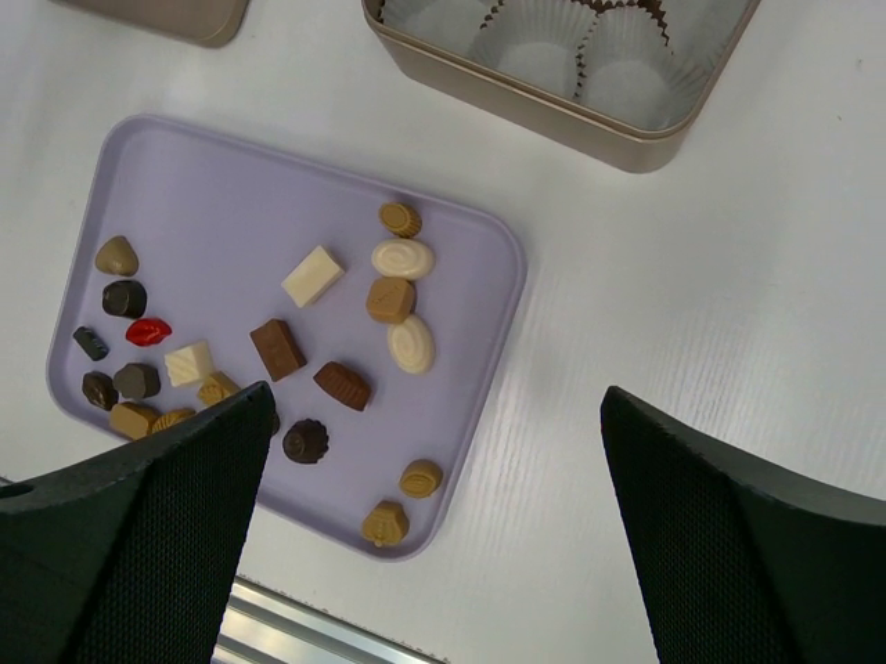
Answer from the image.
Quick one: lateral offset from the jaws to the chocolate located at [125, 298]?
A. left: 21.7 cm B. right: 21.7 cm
A.
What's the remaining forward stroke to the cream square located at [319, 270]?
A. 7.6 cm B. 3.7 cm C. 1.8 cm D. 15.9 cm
D.
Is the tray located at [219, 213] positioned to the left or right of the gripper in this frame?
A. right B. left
B.
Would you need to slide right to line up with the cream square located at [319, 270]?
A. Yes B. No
B.
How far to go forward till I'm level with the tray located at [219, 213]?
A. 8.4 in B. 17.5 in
A.
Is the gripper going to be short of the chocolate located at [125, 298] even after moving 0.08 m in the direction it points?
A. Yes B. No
A.
